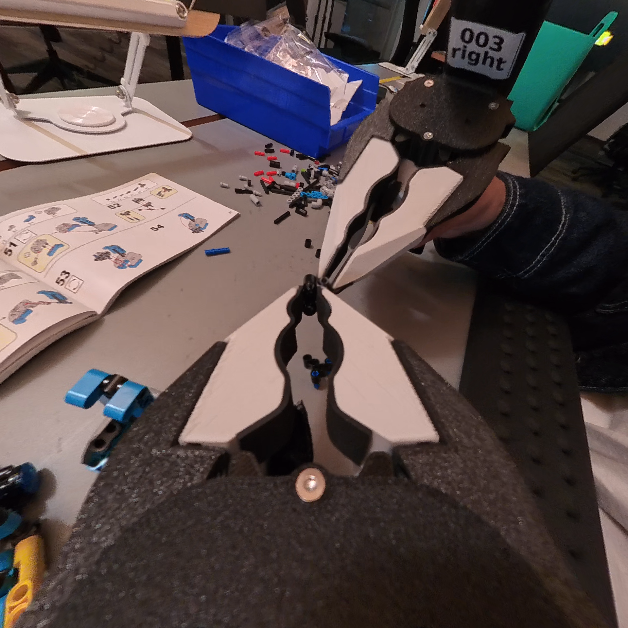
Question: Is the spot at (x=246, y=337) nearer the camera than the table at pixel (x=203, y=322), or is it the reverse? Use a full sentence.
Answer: In the comparison between the spot at (x=246, y=337) and the table at pixel (x=203, y=322), the closer to the camera is the spot at (x=246, y=337).

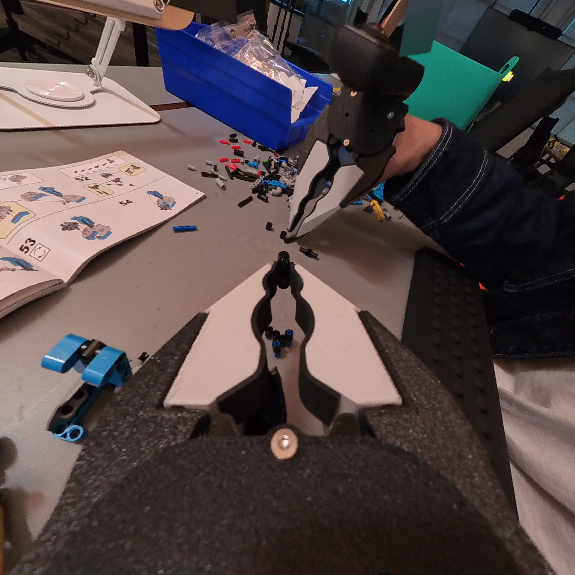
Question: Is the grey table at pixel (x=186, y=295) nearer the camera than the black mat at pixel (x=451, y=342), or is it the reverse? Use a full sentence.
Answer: In the comparison between the grey table at pixel (x=186, y=295) and the black mat at pixel (x=451, y=342), the closer to the camera is the grey table.

